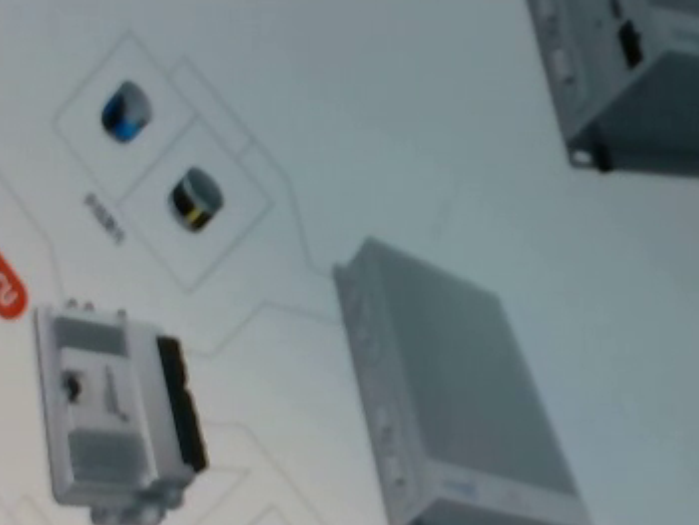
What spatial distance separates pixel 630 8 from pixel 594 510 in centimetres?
5.6

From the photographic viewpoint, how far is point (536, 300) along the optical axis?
0.140 meters

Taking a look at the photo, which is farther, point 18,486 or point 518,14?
point 18,486

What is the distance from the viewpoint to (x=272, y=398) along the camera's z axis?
15.4cm

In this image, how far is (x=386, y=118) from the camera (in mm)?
150

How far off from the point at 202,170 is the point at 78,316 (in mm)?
26

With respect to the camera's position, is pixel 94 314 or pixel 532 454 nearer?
pixel 532 454

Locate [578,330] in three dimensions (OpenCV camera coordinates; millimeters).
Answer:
(26, 8, 138)

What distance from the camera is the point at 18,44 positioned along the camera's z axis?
17.4 centimetres

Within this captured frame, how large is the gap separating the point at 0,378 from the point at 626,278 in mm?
88

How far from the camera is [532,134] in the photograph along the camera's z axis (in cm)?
14.2

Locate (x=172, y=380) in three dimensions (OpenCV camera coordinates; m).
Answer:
(-0.023, 0.015, 0.160)

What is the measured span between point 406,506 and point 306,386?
0.020 meters

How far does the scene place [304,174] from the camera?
15.4 centimetres

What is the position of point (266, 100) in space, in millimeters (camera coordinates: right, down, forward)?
(-10, -20, 157)

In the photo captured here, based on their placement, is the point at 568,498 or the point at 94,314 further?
the point at 94,314

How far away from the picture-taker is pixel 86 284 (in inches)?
6.57

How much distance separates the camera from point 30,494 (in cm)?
16.8

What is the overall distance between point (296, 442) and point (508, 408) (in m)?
0.028

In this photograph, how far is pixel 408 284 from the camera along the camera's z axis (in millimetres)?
147
